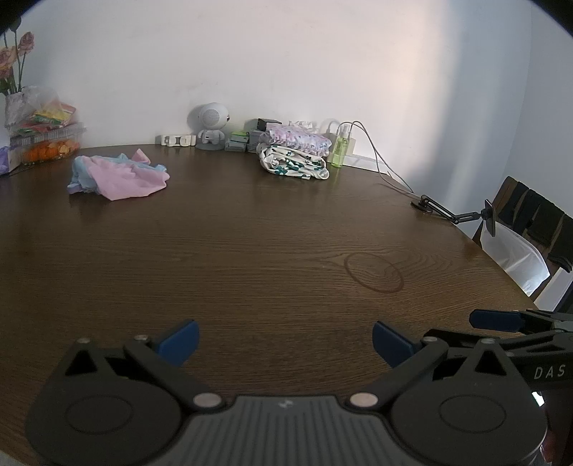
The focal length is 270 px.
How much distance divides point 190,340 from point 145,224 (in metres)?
0.242

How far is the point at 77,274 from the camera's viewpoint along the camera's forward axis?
8.15 inches

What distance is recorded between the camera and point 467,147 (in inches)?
33.41

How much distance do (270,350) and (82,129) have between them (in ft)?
2.810

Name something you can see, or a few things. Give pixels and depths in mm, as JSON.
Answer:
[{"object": "green spray bottle", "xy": [339, 152], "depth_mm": 706}, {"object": "dark wooden table", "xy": [251, 251], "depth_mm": 297}]

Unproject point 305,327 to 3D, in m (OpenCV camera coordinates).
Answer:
(0.015, 0.057, 0.219)

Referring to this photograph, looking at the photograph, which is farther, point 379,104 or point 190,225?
point 379,104

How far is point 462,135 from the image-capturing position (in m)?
0.815

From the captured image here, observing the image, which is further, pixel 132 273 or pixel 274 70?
pixel 274 70

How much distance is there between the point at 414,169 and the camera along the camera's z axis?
2.874 feet

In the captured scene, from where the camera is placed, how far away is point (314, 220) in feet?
1.290

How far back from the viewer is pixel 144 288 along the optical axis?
0.217m

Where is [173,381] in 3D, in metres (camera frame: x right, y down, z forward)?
(-0.032, 0.034, 0.065)

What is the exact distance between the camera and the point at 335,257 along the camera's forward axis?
12.49 inches

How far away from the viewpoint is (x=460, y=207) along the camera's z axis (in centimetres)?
101.4

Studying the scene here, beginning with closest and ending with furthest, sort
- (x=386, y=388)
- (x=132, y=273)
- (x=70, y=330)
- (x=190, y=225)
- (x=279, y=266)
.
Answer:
(x=386, y=388)
(x=70, y=330)
(x=132, y=273)
(x=279, y=266)
(x=190, y=225)

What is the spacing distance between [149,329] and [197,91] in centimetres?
69.7

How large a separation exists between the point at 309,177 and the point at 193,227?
1.069ft
